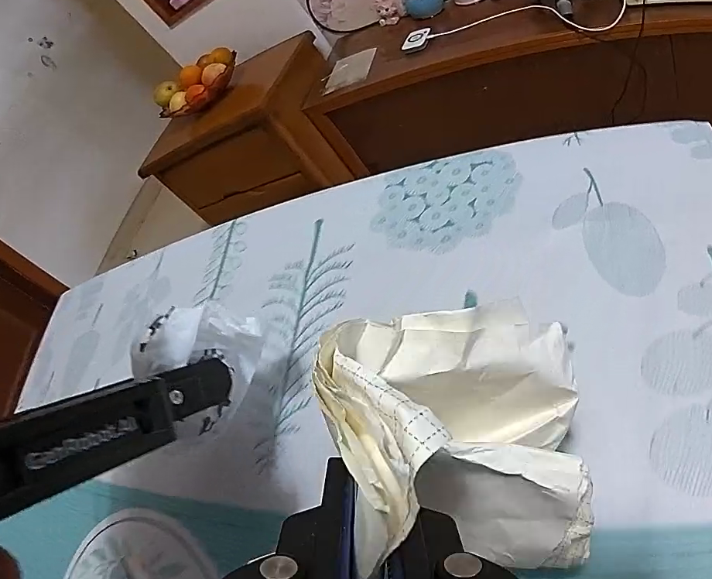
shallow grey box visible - N
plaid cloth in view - N
